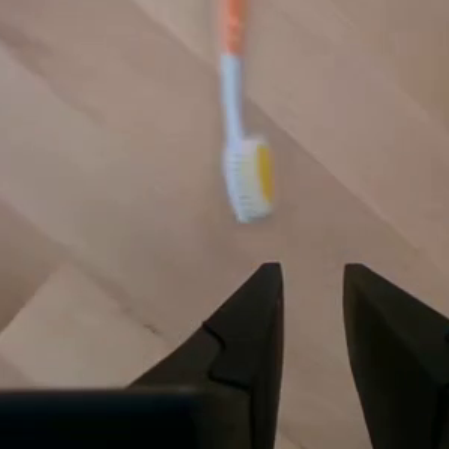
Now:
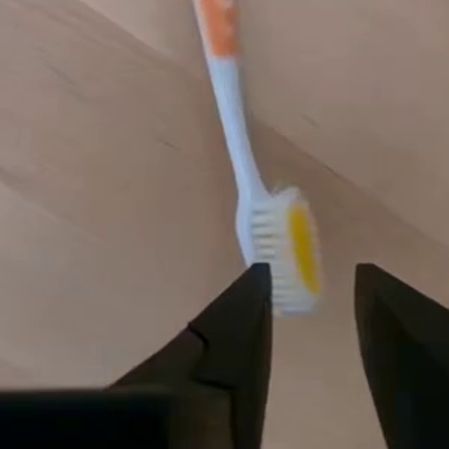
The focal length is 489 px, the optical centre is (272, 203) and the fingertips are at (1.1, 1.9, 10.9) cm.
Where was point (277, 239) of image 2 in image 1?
[247, 165]
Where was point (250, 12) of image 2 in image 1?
[253, 37]
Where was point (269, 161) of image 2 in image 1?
[251, 123]
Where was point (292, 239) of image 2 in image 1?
[257, 166]
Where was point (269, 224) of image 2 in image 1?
[243, 156]
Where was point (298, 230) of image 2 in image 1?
[261, 161]
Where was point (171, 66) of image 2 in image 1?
[196, 55]
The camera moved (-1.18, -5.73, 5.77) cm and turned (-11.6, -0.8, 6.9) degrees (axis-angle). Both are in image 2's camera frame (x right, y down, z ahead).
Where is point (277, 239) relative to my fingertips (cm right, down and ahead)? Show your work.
Same point in image 1: (247, 165)
Lens distortion: small
With the camera's turn undone = (247, 165) rotated by (11.6, 0.8, -6.9) degrees = (242, 66)
Shift in y = 66 - 239 = -173 px
Pixels from centre = 66 - 203 = -137 px
Depth = (focal length × move down - pixels from centre × move ahead) / shift = (489 × (-5.73) - (-137) × 5.77) / (-173) = (-2801.97 - (-790.49)) / (-173) = -2011.48 / (-173) = 11.6 cm
Right of the camera = (x - centre x) × depth / focal length = (277 - 272) × 11.6 / 489 = 0.1 cm
Down from the camera = (y - centre y) × depth / focal length = (239 - 203) × 11.6 / 489 = 0.9 cm
Offset = (right, down, depth) - fingertips = (0.1, 0.9, 11.6) - (1.1, 1.9, 10.9) = (-1.0, -1.0, 0.7) cm
Would closing now pinch that exact spot? maybe
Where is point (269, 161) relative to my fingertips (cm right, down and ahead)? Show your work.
Same point in image 1: (251, 123)
Lens distortion: small
With the camera's turn undone = (251, 123) rotated by (11.6, 0.8, -6.9) degrees = (241, 20)
Shift in y = 20 - 161 = -141 px
Pixels from centre = 20 - 203 = -183 px
Depth = (focal length × move down - pixels from centre × move ahead) / shift = (489 × (-5.73) - (-183) × 5.77) / (-141) = (-2801.97 - (-1055.91)) / (-141) = -1746.06 / (-141) = 12.4 cm
Right of the camera = (x - centre x) × depth / focal length = (269 - 272) × 12.4 / 489 = -0.1 cm
Down from the camera = (y - centre y) × depth / focal length = (161 - 203) × 12.4 / 489 = -1.1 cm
Offset = (right, down, depth) - fingertips = (-0.1, -1.1, 12.4) - (1.1, 1.9, 10.9) = (-1.2, -3.0, 1.5) cm
Would closing now pinch that exact spot? no
